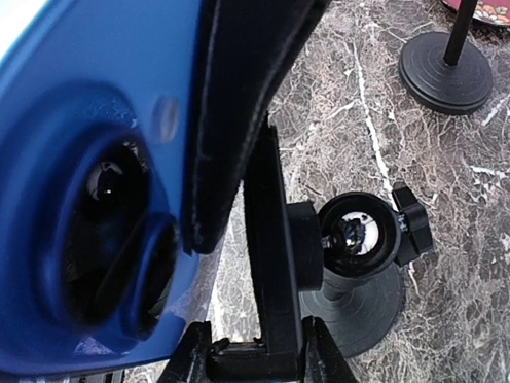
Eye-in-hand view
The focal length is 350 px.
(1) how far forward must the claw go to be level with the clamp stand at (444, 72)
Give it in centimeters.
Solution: roughly 27.4 centimeters
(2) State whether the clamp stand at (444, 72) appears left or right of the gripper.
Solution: right
